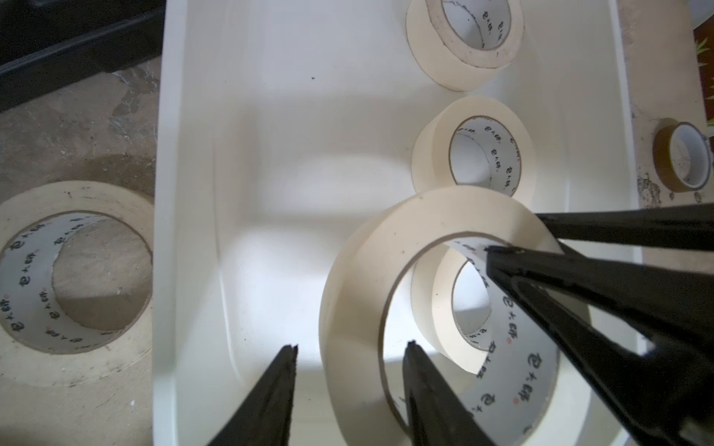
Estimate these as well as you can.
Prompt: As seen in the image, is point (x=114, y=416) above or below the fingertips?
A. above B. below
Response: B

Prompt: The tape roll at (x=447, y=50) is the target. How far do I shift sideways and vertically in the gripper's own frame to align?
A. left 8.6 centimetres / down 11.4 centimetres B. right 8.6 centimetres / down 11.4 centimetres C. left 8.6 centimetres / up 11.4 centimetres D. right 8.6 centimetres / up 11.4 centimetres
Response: D

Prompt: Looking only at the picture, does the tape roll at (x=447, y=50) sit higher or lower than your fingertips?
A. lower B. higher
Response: B

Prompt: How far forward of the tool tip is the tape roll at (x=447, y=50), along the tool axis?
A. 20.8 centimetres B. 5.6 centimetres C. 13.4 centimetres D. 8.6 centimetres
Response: A

